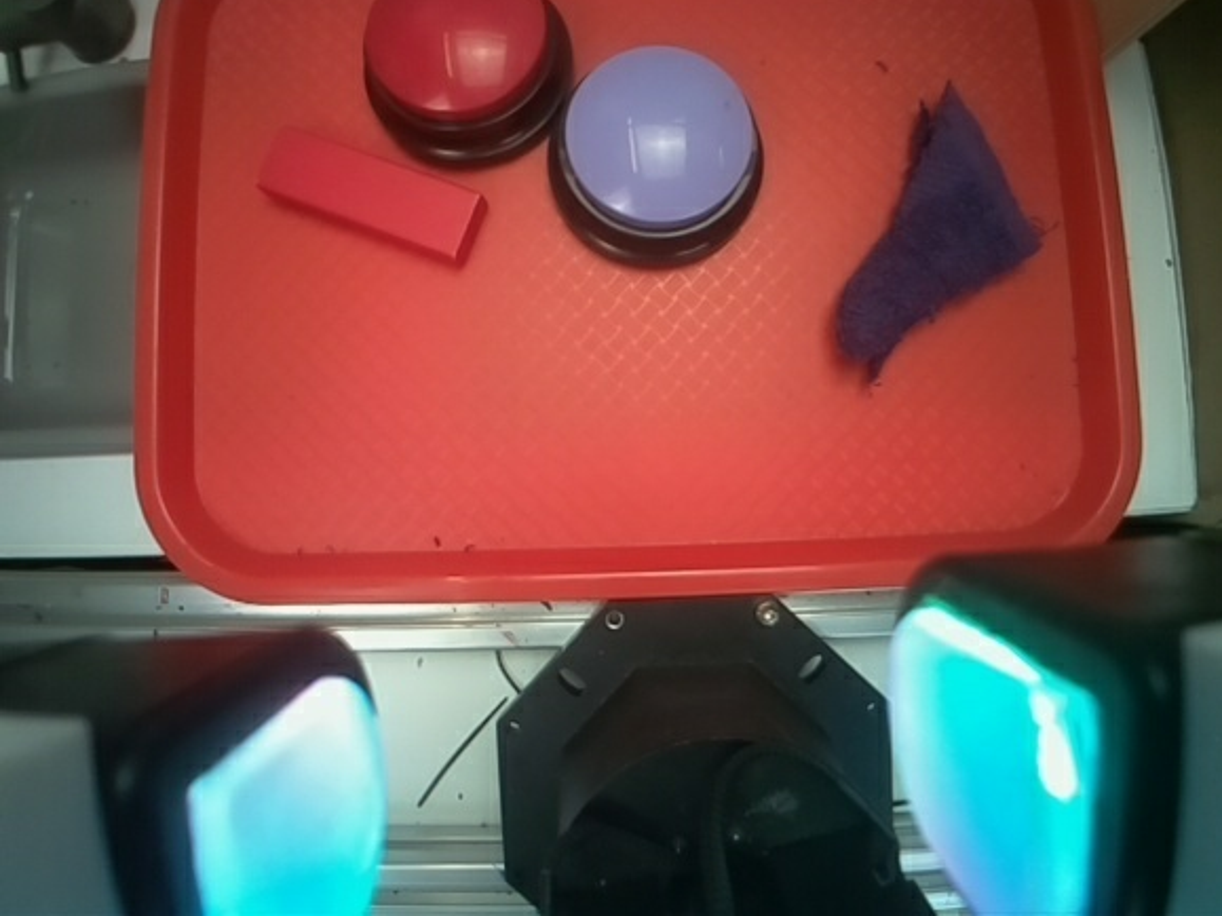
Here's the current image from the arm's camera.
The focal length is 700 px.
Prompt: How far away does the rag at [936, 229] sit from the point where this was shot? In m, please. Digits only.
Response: 0.281

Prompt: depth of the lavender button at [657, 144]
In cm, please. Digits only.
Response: 26.2

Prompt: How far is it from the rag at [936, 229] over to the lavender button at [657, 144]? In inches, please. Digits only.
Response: 4.7

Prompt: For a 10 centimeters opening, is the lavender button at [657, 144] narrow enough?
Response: yes

